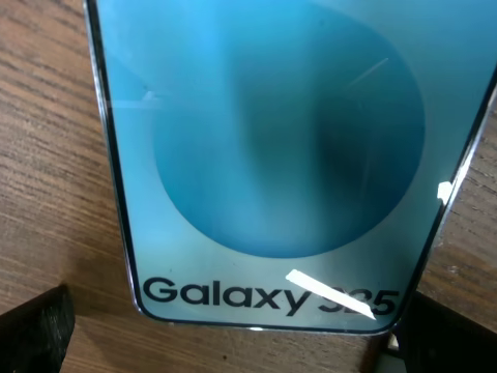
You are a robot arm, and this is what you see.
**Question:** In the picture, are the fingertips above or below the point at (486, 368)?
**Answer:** In the picture, the fingertips are above the point at (486, 368).

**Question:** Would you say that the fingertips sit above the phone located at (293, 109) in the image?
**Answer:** No.

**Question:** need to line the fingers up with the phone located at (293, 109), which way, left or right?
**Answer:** The phone located at (293, 109)? right.

